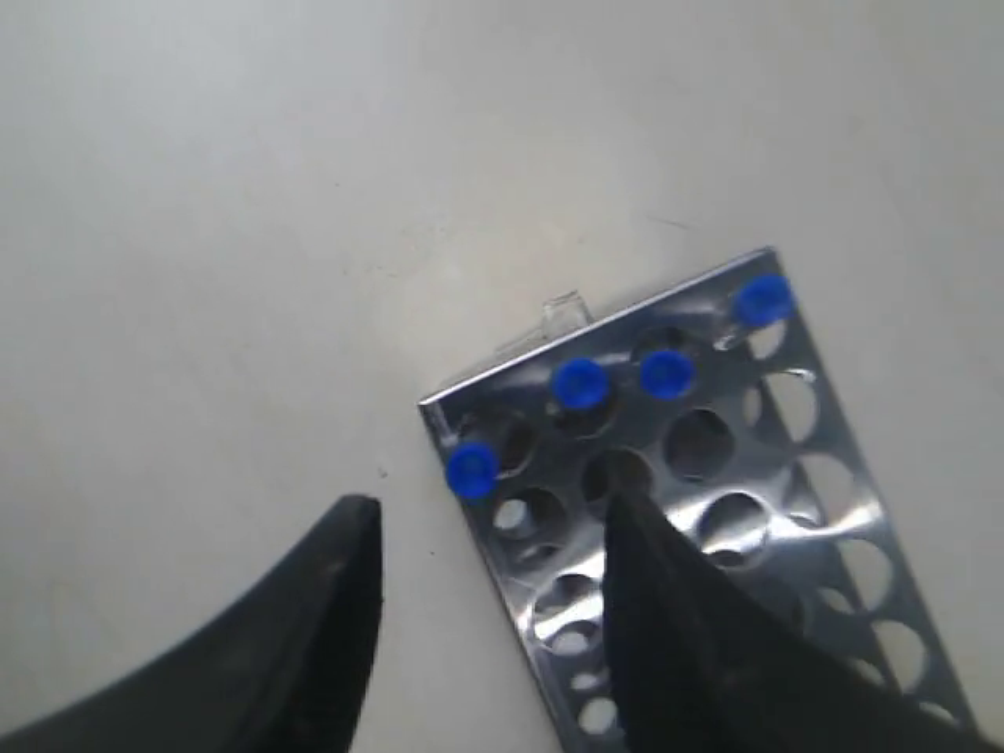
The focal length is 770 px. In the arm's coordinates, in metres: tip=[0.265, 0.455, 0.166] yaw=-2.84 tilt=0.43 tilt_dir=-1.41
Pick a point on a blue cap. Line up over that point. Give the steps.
Blue cap: at (764, 301)
Spot straight below the gripper: (475, 499)
Offset right in the picture ≈ 0.067 m
Offset up in the picture ≈ 0.048 m
Picture right, in the arm's axes = (cos(yaw), sin(yaw)) = (cos(-2.84), sin(-2.84)) = (-0.955, -0.297)
Picture up, in the arm's axes = (-sin(yaw), cos(yaw)) = (0.297, -0.955)
Move = offset right * picture right + offset up * picture up = 0.067 * (-0.955, -0.297) + 0.048 * (0.297, -0.955) = (-0.050, -0.066) m
New position = tip + move = (0.265, 0.455) + (-0.050, -0.066) = (0.215, 0.389) m
Length of the move = sqrt((-0.050)^2 + (-0.066)^2) = 0.083 m
Lined up already (within 0.02 m)? 0.083 >= 0.02, so no
